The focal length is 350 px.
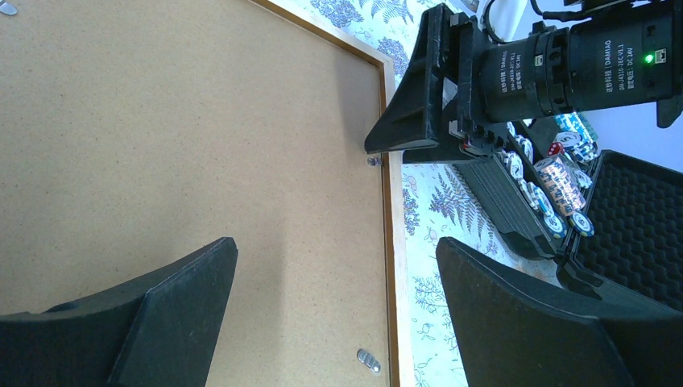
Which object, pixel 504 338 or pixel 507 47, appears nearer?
pixel 504 338

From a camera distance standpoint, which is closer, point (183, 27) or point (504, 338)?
point (504, 338)

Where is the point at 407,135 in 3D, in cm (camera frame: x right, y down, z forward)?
(5.1, -5.0, 27.6)

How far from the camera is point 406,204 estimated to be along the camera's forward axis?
346mm

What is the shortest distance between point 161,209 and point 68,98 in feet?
0.28

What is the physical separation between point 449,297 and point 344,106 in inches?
9.81

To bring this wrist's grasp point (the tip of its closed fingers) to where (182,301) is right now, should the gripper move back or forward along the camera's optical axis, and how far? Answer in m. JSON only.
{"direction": "back", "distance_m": 0.051}

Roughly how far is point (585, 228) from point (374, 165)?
288mm

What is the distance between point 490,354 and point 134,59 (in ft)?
0.90

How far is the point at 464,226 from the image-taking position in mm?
388

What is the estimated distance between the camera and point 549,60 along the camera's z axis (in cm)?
21.6

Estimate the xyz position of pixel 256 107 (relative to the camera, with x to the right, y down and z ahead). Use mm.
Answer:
(-71, -73, 283)

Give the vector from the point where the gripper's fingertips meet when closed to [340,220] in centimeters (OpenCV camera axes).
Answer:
(0.0, 0.1, 14.2)

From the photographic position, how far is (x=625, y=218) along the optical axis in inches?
18.56

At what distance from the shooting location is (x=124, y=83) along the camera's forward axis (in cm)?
23.0

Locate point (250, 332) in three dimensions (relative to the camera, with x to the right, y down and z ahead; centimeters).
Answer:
(-5.9, 8.6, 22.1)

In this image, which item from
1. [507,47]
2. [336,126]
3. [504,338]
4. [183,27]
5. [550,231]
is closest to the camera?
[504,338]

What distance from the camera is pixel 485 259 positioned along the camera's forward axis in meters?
0.11

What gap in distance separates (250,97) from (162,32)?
7.8cm

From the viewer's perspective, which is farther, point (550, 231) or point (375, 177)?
point (550, 231)

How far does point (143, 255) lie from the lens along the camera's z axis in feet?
0.66

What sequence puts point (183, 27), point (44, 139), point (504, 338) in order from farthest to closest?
point (183, 27) → point (44, 139) → point (504, 338)

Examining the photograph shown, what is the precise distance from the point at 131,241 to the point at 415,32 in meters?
0.44

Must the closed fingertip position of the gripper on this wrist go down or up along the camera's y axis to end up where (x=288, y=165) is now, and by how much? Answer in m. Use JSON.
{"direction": "up", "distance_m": 0.044}

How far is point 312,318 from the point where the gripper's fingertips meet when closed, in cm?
12.0

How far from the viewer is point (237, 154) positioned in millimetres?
258

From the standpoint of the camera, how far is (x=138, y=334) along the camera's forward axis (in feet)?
0.25
